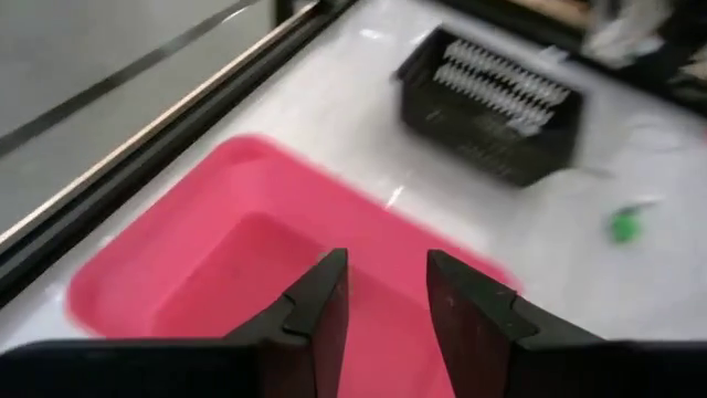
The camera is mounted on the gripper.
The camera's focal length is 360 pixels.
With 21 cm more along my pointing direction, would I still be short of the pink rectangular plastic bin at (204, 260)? No.
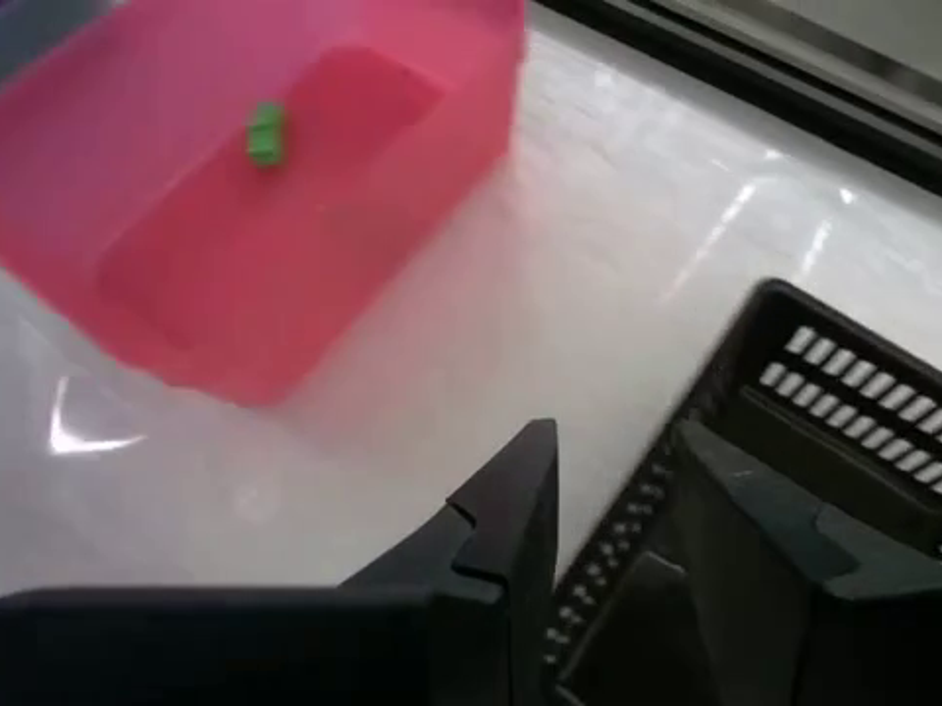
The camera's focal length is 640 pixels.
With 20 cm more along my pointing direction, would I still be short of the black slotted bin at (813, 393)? No.
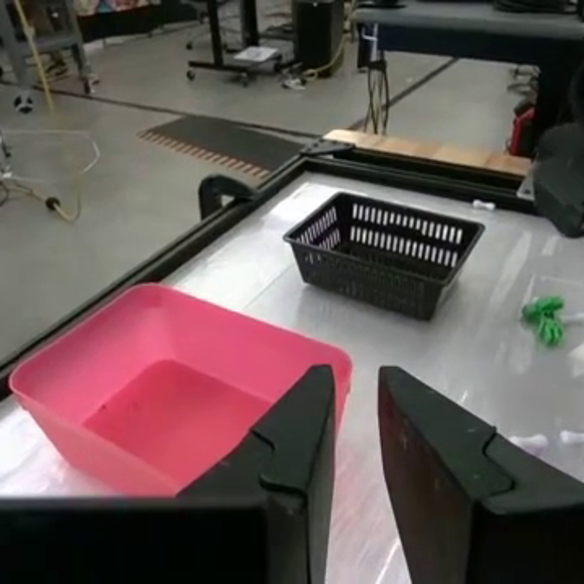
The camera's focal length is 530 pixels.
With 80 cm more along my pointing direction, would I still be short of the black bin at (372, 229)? No.
